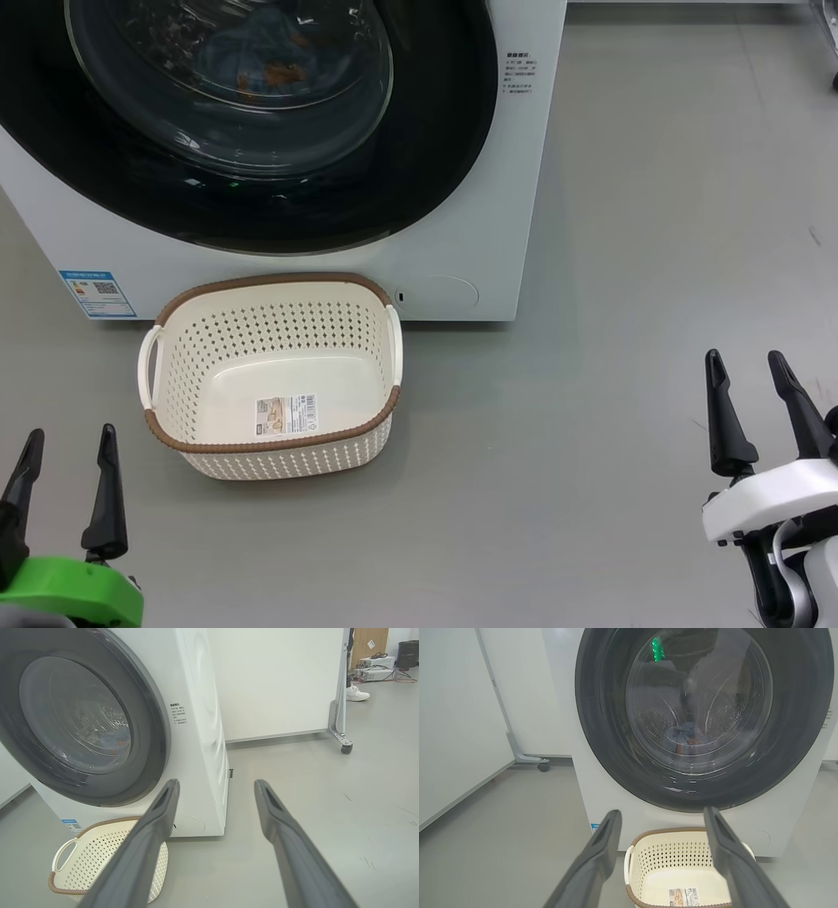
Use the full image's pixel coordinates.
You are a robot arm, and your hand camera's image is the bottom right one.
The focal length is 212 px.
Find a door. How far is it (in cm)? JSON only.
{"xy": [796, 731], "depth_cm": 40.7}
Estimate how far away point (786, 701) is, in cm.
39.4
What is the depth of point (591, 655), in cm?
37.4
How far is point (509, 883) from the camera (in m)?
0.520
